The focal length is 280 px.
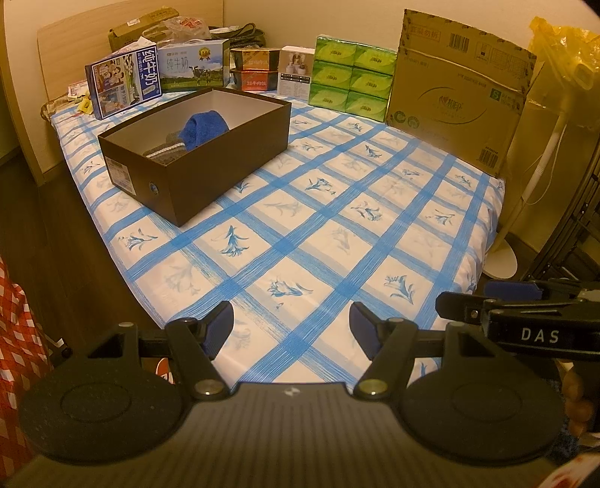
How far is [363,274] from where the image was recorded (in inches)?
15.78

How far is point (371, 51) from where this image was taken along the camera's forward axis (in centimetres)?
70.6

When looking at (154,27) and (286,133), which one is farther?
(154,27)

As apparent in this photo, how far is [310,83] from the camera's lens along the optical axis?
870 millimetres

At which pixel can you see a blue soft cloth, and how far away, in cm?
(204,127), 54.4 cm

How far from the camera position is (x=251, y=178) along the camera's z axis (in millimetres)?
549

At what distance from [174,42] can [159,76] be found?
42.3 cm

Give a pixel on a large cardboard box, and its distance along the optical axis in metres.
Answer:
[461,94], 0.598 metres

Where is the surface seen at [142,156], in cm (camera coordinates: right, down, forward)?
(-22.9, -12.5, 37.4)

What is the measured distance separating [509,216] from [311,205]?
1.025 meters

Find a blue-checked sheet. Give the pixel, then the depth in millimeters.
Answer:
(338, 225), 470 millimeters

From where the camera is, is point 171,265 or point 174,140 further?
point 174,140

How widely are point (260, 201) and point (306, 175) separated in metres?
0.128

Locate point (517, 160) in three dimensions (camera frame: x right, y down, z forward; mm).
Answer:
(1012, -342, 905)

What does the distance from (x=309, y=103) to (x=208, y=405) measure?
97.4 centimetres

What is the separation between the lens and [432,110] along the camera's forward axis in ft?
2.273

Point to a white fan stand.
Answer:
[541, 167]

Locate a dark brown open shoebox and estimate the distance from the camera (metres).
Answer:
(210, 165), 0.438 metres

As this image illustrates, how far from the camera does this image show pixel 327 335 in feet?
1.078

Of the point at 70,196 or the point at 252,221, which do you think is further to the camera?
the point at 70,196

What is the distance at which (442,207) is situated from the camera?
532mm

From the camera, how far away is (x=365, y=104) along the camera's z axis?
2.691 feet
